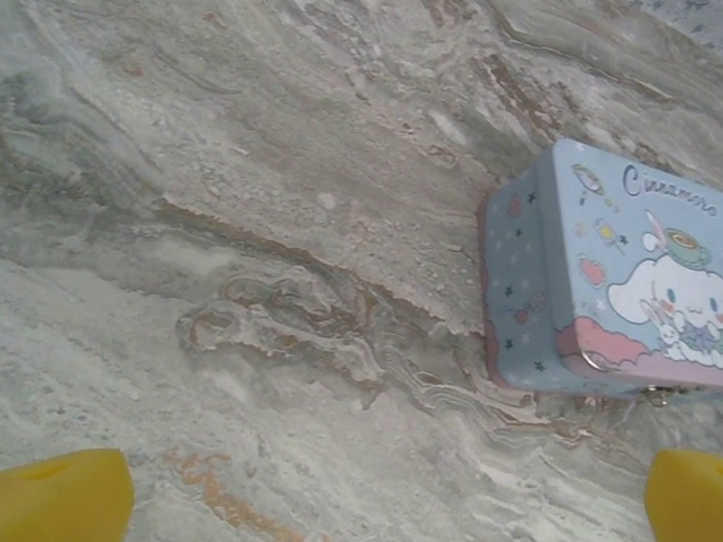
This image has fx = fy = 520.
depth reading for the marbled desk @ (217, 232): 10.2in
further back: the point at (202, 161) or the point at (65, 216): the point at (202, 161)
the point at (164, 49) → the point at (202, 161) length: 2.7in
